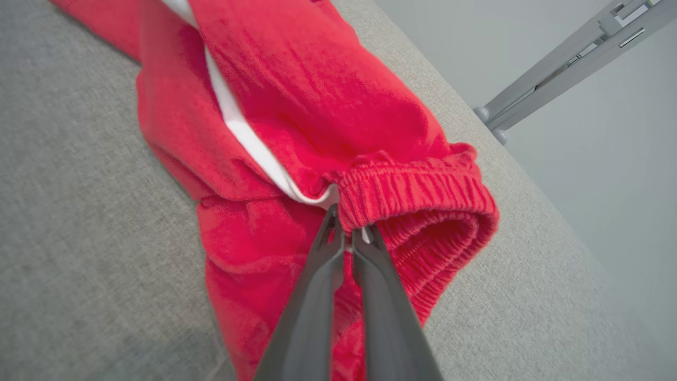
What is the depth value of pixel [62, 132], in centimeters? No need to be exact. 11 centimeters.
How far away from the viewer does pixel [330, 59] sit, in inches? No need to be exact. 4 inches.
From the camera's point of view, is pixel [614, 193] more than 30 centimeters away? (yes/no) Yes.
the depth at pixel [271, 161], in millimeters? 99 millimeters.
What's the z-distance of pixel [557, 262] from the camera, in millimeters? 224 millimeters.
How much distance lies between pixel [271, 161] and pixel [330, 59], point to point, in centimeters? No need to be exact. 4 centimeters.
